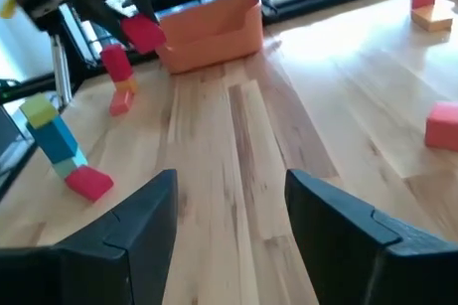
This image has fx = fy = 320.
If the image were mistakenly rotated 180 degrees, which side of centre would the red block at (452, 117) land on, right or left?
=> Left
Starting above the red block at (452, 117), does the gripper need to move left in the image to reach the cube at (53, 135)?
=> Yes
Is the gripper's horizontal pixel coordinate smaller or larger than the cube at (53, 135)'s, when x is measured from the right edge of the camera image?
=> Smaller
